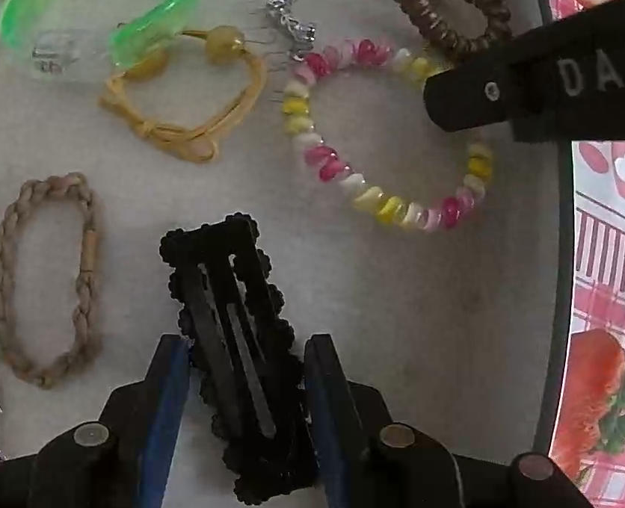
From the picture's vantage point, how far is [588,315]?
0.154m

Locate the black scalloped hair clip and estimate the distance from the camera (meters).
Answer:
(235, 338), 0.122 meters

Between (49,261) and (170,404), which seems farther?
(49,261)

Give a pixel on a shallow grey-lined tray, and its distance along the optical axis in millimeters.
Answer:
(468, 317), 141 millimeters

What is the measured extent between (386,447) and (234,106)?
0.106 m

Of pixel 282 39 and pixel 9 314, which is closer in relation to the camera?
pixel 9 314

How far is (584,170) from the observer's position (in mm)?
165

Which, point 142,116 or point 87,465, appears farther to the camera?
point 142,116

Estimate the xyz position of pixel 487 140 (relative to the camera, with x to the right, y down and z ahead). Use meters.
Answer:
(0.062, -0.039, 0.151)

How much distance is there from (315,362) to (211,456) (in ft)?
0.152

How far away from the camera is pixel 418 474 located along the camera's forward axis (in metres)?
0.069

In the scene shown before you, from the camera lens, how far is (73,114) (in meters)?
0.135

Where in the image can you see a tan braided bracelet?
(48, 287)

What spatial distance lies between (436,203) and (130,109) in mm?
103

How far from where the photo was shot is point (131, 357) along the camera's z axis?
0.409 ft

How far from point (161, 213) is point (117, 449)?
0.261 ft

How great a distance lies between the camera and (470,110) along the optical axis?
0.127 m

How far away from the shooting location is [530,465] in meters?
0.071

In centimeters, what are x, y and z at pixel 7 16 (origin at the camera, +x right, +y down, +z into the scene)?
(-10.9, -8.7, 12.5)

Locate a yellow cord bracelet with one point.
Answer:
(191, 93)

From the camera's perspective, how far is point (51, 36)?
0.126 meters

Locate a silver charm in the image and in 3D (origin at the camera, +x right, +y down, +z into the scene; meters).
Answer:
[288, 18], at (-0.006, -0.085, 0.151)
